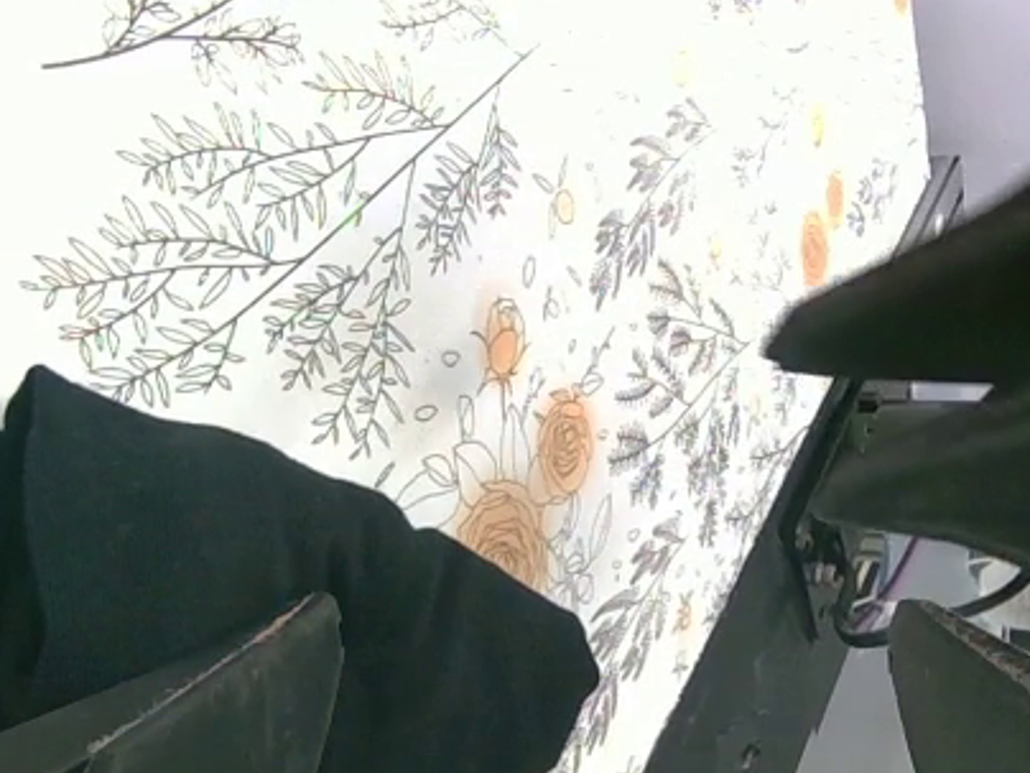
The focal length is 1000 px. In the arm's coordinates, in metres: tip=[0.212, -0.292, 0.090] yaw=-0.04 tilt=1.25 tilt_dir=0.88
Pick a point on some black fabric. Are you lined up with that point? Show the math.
Black fabric: pixel (19, 567)
Spot straight below the gripper: (459, 606)
Offset right in the image ≈ -0.051 m
Offset up in the image ≈ 0.008 m
Image right, in the arm's axes = (cos(yaw), sin(yaw)) = (cos(-0.04), sin(-0.04)) = (0.999, -0.040)
Image up, in the arm's axes = (-sin(yaw), cos(yaw)) = (0.040, 0.999)
Move = offset right * image right + offset up * image up = -0.051 * (0.999, -0.040) + 0.008 * (0.040, 0.999) = (-0.051, 0.010) m
New position = tip + move = (0.212, -0.292) + (-0.051, 0.010) = (0.161, -0.282) m
Length of the move = sqrt((-0.051)^2 + 0.010^2) = 0.052 m
Lined up (within 0.02 m)? 0.052 >= 0.02, so no
